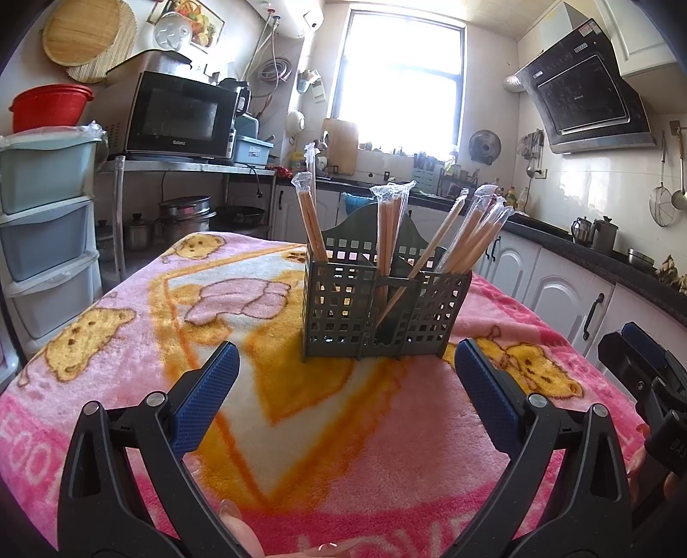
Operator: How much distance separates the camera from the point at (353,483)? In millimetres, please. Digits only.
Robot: 139
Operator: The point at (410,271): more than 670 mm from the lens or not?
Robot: No.
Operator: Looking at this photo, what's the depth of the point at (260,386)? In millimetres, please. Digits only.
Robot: 217
